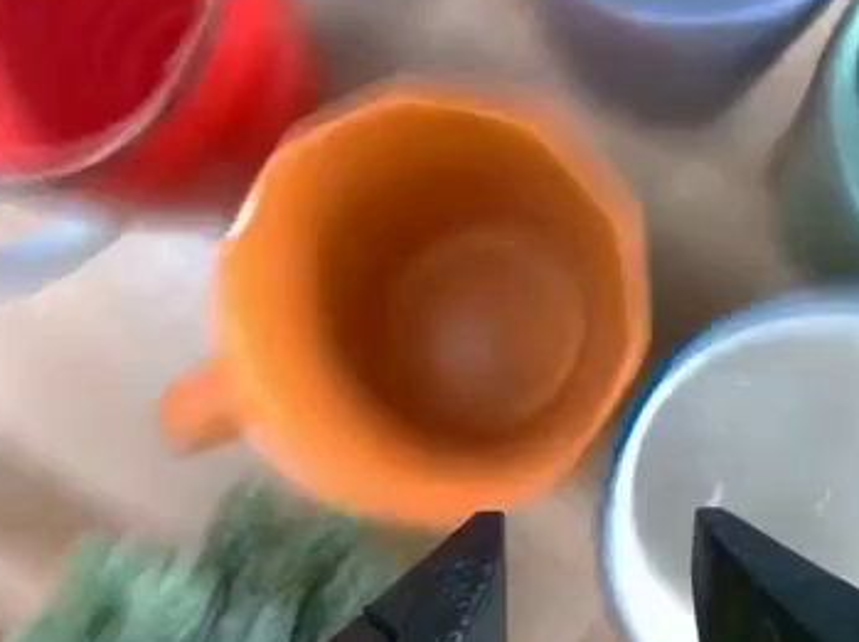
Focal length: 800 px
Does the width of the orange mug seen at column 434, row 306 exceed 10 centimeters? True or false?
false
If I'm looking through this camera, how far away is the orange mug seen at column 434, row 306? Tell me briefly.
25.1 centimeters from the camera.
